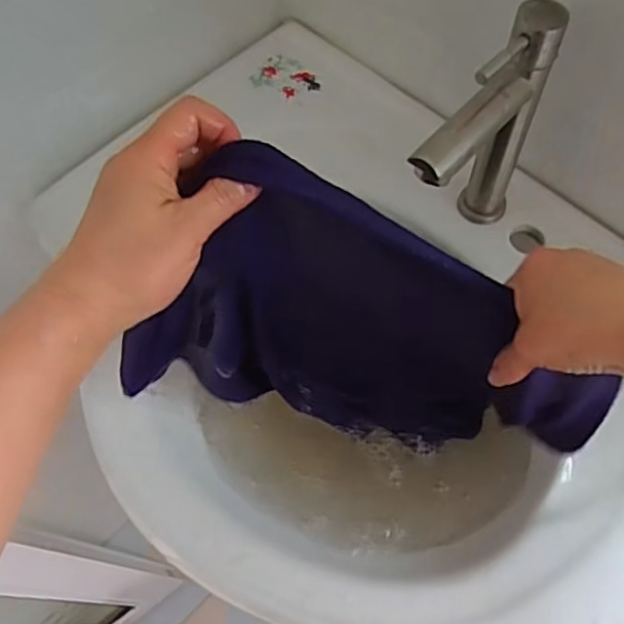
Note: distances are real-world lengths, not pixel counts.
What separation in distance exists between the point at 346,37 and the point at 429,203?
0.702ft

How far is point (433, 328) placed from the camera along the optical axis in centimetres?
39.4

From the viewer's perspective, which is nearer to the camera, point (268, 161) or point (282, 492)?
point (268, 161)

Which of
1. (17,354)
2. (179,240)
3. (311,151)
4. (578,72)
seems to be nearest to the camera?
(17,354)

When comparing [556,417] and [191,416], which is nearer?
[556,417]

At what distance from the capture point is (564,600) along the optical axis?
39.2cm

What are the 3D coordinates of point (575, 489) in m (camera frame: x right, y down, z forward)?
(0.181, 0.122, 0.420)

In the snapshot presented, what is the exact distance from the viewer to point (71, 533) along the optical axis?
109.0 cm

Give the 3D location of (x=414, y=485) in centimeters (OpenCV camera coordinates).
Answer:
(7.8, 13.3, 47.3)

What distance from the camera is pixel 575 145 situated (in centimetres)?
49.2

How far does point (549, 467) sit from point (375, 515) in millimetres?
137

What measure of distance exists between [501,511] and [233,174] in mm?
314

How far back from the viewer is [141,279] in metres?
0.284

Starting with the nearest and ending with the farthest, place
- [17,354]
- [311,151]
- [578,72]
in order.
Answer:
[17,354], [578,72], [311,151]

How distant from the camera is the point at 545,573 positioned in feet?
1.318

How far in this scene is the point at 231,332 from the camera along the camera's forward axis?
1.371 ft

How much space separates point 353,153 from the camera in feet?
1.880

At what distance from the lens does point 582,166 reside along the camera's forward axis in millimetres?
498

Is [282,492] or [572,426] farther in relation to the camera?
[282,492]

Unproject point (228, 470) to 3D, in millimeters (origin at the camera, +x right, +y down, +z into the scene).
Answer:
(-65, 124, 487)

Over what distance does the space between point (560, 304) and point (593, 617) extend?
0.714ft

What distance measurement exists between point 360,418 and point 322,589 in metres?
0.141

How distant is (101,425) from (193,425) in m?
0.071
